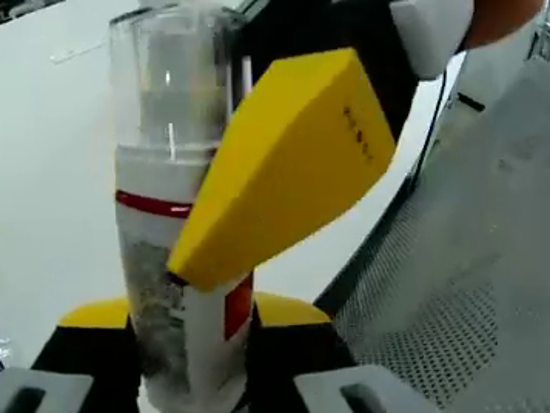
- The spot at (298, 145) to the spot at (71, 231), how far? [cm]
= 26.3
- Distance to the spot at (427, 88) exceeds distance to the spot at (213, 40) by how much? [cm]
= 43.4
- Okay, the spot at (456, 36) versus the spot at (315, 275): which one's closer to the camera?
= spot at (456, 36)
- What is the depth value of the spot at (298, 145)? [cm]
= 5.2
